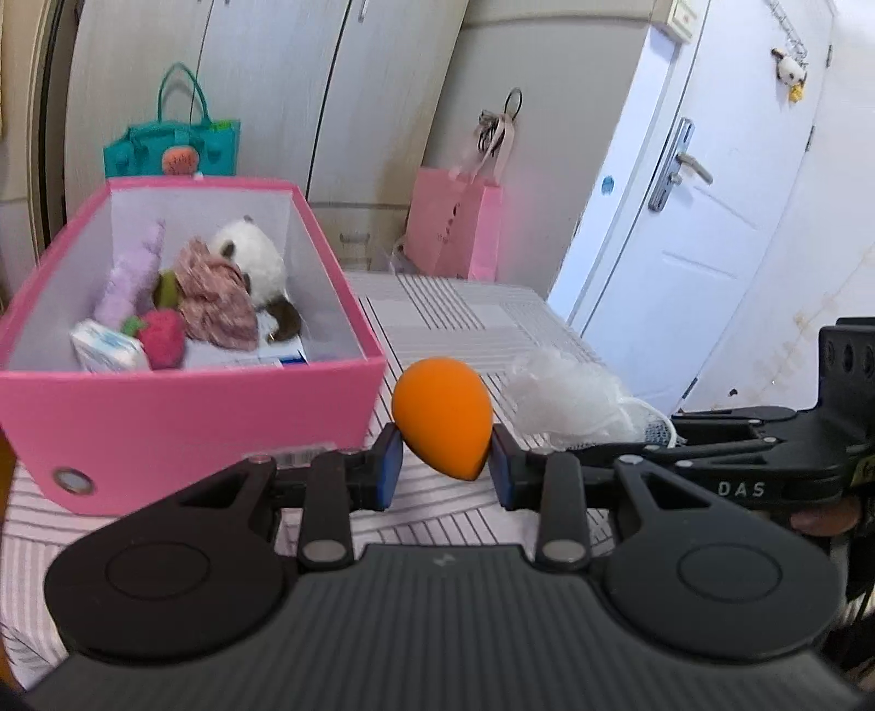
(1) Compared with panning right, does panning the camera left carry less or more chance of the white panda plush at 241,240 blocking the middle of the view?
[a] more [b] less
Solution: [a] more
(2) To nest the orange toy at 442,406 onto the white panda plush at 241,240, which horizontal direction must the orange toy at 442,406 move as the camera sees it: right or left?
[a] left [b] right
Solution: [a] left
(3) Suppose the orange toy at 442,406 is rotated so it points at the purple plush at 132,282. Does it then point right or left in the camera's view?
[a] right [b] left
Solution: [b] left
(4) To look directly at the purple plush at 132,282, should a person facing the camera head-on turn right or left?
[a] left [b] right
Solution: [b] right
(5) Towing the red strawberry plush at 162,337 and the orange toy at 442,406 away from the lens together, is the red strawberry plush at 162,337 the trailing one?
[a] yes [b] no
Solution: [b] no
